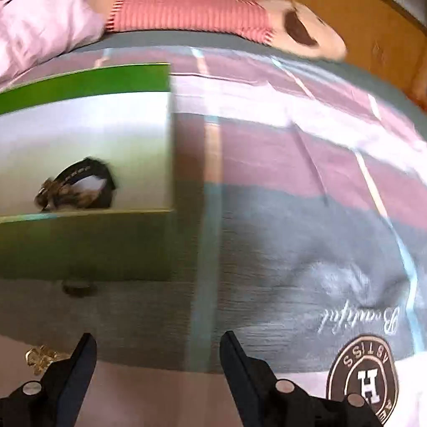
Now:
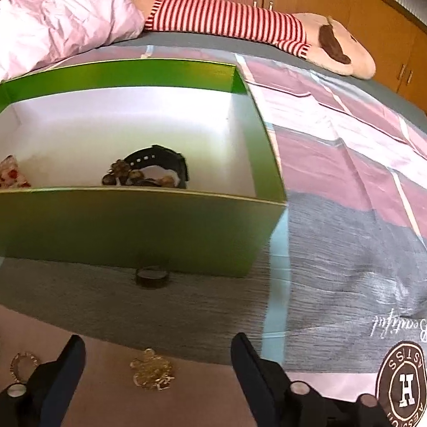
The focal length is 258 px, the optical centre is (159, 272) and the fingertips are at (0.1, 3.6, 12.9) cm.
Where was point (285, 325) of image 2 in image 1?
[212, 326]
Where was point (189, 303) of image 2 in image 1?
[117, 309]
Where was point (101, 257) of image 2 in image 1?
[37, 272]
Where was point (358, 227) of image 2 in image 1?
[307, 215]
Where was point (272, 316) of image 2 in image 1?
[198, 318]
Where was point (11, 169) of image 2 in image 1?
out of view
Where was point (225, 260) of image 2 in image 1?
[145, 267]
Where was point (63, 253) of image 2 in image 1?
[6, 271]
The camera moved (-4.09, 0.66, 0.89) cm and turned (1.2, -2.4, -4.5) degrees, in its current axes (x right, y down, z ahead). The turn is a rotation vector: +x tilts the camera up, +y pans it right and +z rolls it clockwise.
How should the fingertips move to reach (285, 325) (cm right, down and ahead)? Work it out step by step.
Same point in image 1: (212, 326)
Lens distortion: too large to triangulate
Estimated depth: about 14.4 cm
Right of the camera: about 7.8 cm
Down from the camera: about 3.3 cm
From the fingertips = (right, down, depth) - fingertips = (7.8, 3.3, 14.4) - (0.1, 3.6, 12.9) = (7.7, -0.3, 1.5) cm
Is that point where the fingertips would close? no
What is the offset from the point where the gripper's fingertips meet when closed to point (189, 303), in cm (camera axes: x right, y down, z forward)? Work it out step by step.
Same point in image 1: (117, 309)
Lens distortion: small
With the camera's turn undone = (117, 309) rotated by (-1.2, 2.4, 4.5) degrees = (125, 311)
Parallax in x = 125 - 189 = -64 px
Pixels from centre = 125 - 159 = -34 px
Depth = (focal length * move right - pixels from centre * move ahead) / parallax = (258 * (-4.09) - (-34) * 0.89) / (-64) = (-1055.22 - (-30.26)) / (-64) = -1024.96 / (-64) = 16.0 cm
Right of the camera = (x - centre x) * depth / focal length = (189 - 159) * 16.0 / 258 = 1.9 cm
Down from the camera = (y - centre y) * depth / focal length = (303 - 272) * 16.0 / 258 = 1.9 cm
From the fingertips = (right, down, depth) - fingertips = (1.9, 1.9, 16.0) - (0.1, 3.6, 12.9) = (1.8, -1.7, 3.1) cm
Is that point where the fingertips would close? no
